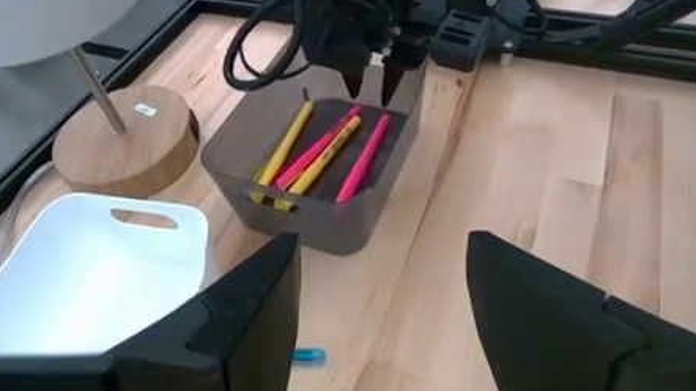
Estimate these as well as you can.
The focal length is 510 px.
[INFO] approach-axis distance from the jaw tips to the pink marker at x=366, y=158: 14.1 in
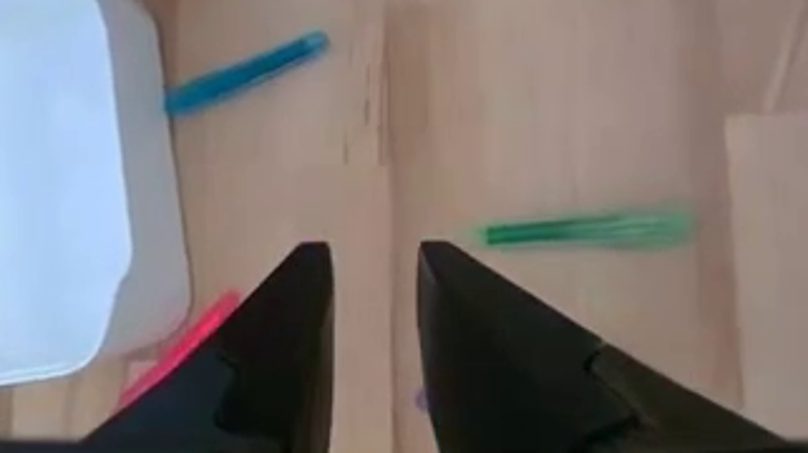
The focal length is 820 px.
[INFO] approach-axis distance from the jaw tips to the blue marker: 11.6 in
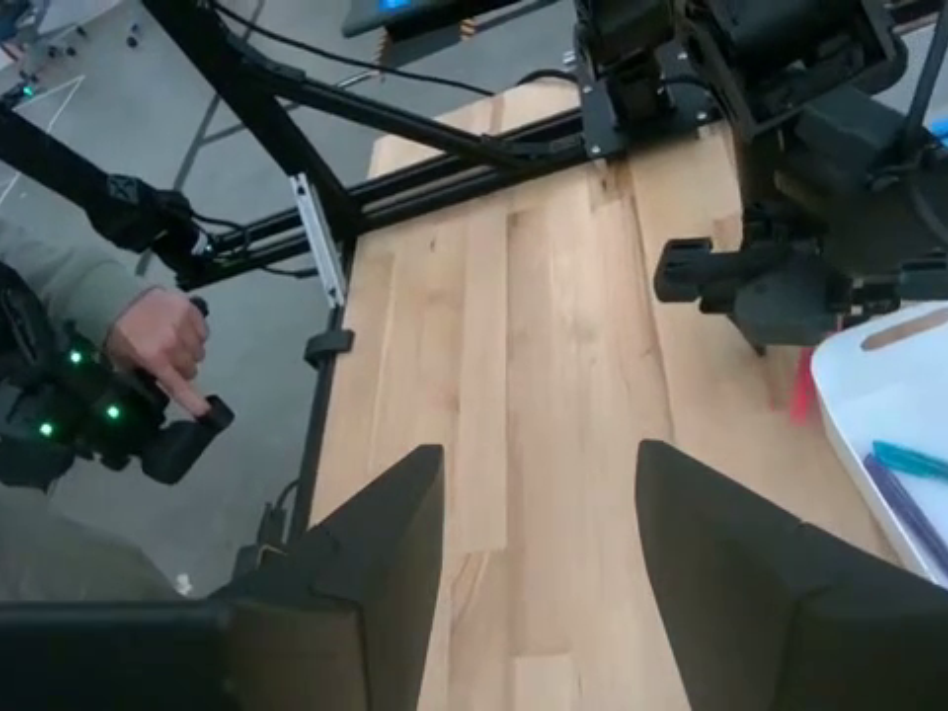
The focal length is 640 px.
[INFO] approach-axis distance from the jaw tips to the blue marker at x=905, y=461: 10.5 in
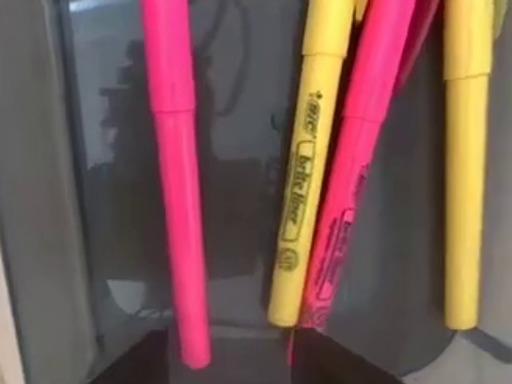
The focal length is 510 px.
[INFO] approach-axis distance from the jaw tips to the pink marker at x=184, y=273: 1.4 in
